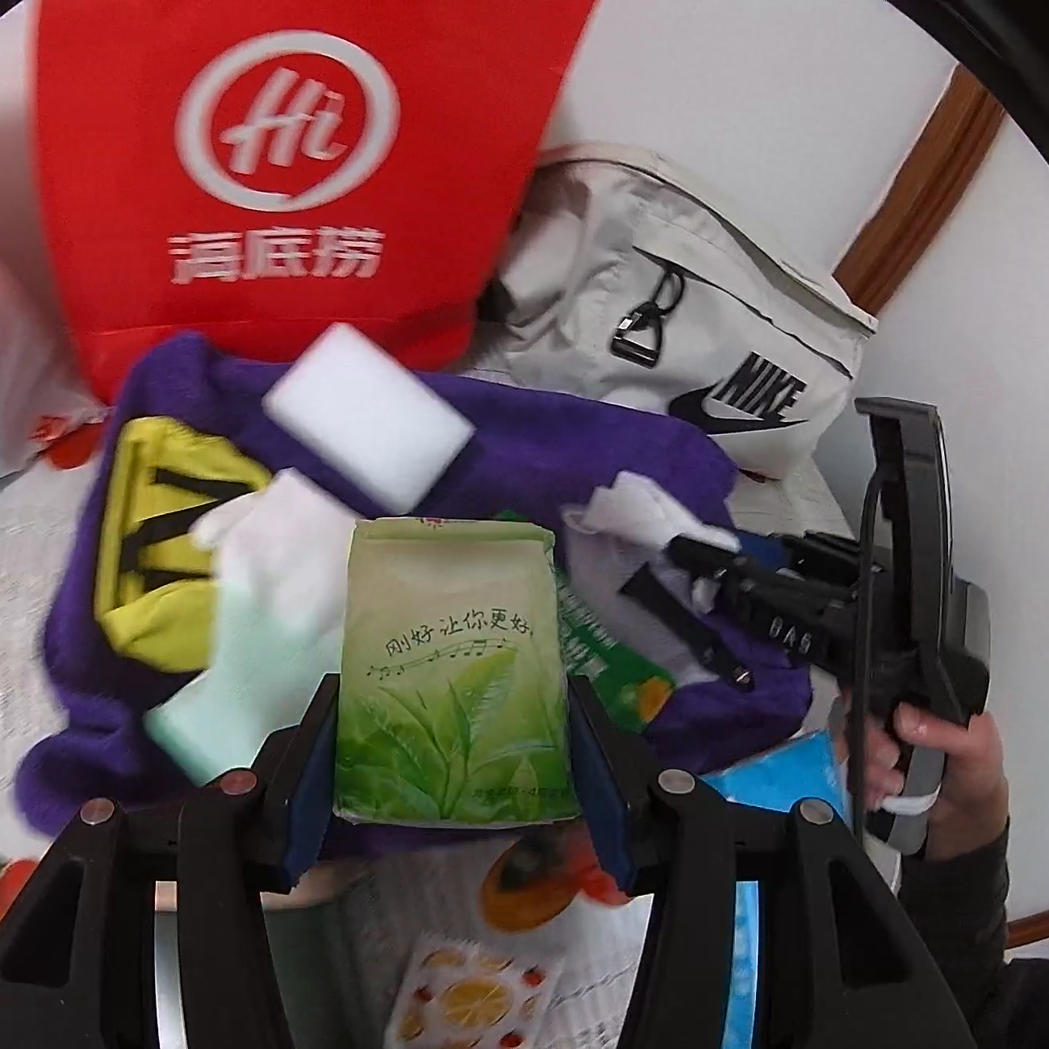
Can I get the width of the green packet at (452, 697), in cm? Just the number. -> 5.0
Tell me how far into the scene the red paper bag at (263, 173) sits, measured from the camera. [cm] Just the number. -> 14.5
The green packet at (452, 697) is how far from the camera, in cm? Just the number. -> 10.2
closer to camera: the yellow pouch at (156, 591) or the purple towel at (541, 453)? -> yellow pouch
